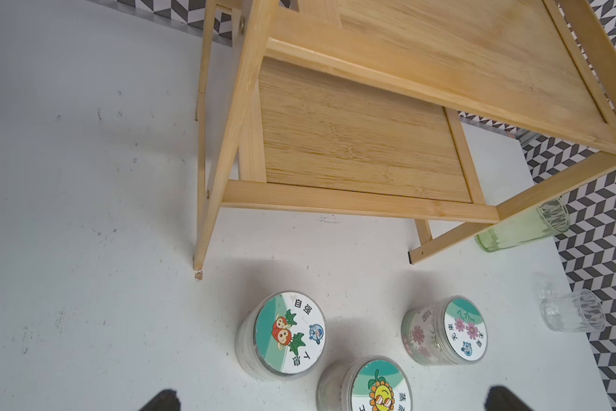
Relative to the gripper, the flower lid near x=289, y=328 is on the left.
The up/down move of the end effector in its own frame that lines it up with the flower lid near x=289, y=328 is 14.9 centimeters down.
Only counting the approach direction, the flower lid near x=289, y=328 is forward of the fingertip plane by 17.4 centimeters.
